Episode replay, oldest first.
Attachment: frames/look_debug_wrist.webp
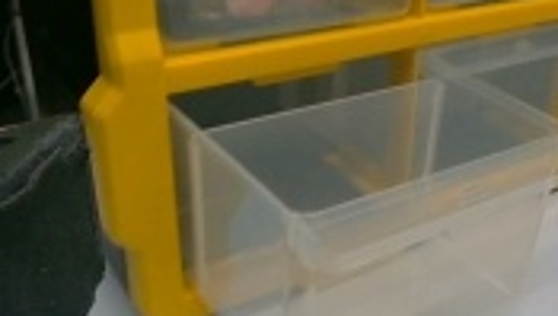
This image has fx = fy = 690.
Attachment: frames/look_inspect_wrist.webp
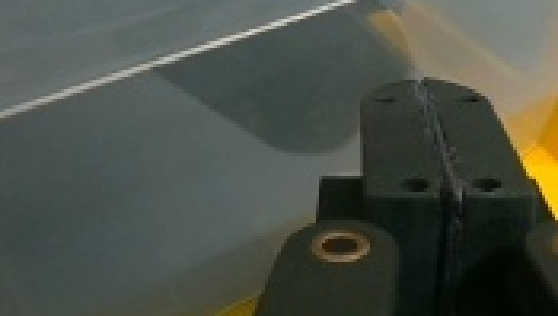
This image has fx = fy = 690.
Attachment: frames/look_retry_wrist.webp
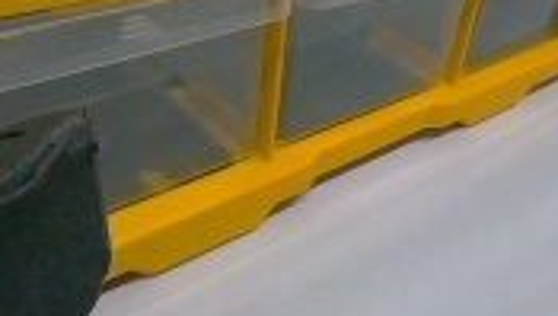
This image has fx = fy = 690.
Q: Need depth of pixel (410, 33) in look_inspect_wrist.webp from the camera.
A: around 9cm
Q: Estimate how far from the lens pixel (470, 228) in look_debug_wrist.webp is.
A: around 24cm
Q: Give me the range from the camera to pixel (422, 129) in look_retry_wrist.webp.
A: around 36cm
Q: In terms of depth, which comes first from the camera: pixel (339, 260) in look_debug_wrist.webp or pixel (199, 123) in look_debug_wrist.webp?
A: pixel (339, 260) in look_debug_wrist.webp
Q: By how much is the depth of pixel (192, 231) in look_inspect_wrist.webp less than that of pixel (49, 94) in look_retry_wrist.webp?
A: 11cm
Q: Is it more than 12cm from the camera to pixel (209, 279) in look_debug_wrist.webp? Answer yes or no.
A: yes
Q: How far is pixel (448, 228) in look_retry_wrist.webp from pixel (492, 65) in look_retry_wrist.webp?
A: around 12cm
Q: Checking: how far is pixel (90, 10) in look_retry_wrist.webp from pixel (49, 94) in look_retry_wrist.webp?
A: around 3cm
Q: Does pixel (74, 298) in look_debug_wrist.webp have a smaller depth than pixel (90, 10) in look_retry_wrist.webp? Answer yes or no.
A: yes
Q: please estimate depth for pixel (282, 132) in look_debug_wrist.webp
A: around 27cm
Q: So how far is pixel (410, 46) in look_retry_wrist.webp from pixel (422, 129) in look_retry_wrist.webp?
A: around 6cm
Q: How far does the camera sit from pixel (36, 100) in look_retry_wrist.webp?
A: around 21cm
